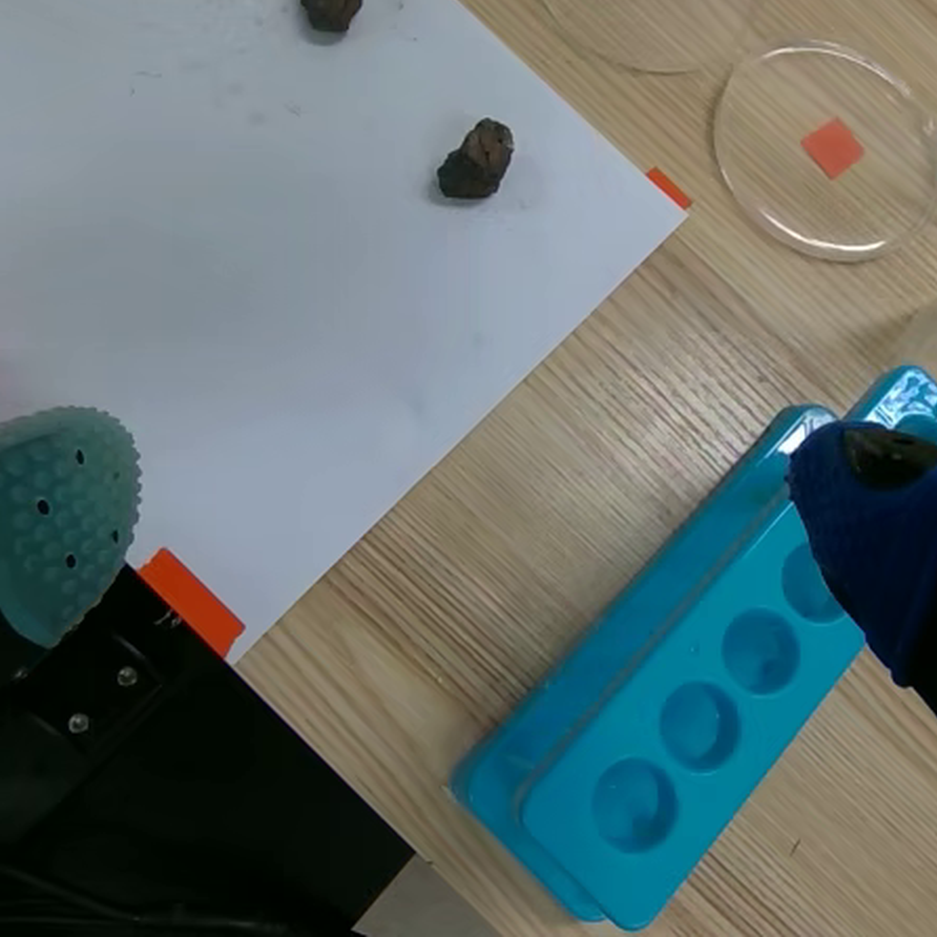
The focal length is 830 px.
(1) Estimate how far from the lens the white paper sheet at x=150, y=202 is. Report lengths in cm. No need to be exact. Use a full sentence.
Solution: In camera coordinates, the white paper sheet at x=150, y=202 has a depth of 26 centimetres.
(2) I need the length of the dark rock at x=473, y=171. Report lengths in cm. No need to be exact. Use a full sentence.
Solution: The length of the dark rock at x=473, y=171 is about 3 centimetres.
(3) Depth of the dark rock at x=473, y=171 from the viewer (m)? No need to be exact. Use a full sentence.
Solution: The dark rock at x=473, y=171 sits 0.27 metres from the camera.
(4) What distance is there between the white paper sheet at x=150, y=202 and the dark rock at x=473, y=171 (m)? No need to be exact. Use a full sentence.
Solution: The Euclidean distance from the white paper sheet at x=150, y=202 to the dark rock at x=473, y=171 measures 0.11 metres.
